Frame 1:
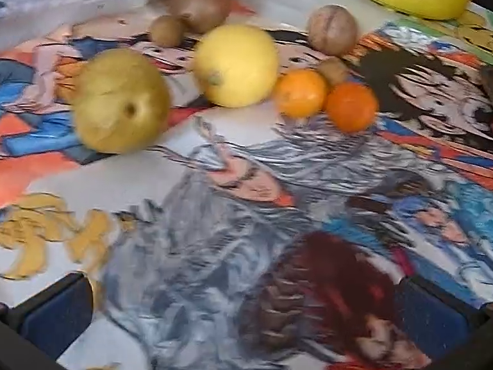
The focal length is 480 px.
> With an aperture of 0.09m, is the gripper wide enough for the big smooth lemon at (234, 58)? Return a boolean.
true
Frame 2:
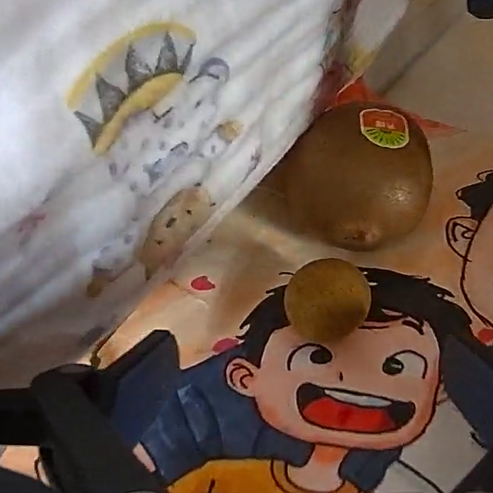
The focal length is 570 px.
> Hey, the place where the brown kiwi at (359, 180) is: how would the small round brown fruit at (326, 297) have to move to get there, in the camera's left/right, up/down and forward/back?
0.011m right, then 0.037m up, then 0.017m forward
